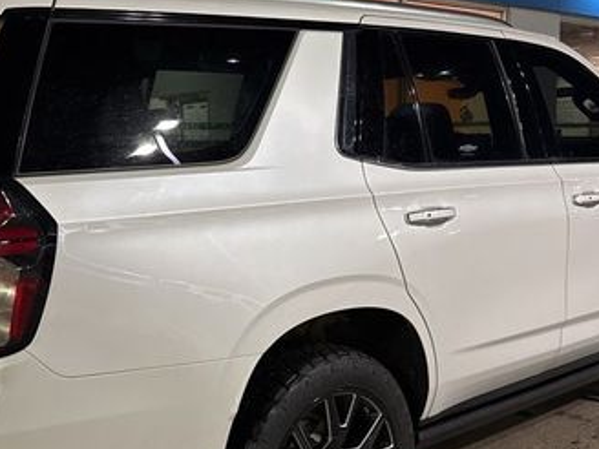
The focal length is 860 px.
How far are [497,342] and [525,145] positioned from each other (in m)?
0.84

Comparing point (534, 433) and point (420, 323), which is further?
point (534, 433)

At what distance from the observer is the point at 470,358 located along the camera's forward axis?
333 centimetres

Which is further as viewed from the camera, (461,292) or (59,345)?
(461,292)

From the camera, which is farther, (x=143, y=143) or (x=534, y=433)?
(x=534, y=433)

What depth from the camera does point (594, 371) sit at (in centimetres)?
411

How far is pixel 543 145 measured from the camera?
378cm

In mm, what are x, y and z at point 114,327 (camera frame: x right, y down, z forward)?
(-476, 265, 2178)

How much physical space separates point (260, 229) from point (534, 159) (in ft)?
5.32

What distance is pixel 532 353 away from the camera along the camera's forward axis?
3.66m

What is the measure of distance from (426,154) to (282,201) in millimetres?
811

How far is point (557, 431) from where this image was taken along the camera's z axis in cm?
456

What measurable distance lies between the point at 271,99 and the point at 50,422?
1204mm

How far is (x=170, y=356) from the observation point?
2.28 m

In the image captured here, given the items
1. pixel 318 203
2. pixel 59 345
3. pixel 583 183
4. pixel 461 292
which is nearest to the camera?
pixel 59 345

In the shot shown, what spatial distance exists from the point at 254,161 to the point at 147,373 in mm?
725

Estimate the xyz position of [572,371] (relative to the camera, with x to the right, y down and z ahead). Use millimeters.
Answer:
(1233, 671, 4012)

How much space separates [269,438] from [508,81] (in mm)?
1942

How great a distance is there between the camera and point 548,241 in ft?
11.9

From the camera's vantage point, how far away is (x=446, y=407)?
335 centimetres

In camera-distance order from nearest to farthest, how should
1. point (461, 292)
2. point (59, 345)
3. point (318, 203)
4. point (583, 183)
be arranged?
point (59, 345) → point (318, 203) → point (461, 292) → point (583, 183)

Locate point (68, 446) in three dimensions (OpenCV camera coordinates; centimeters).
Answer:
(-59, 56, 213)

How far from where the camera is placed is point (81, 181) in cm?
220
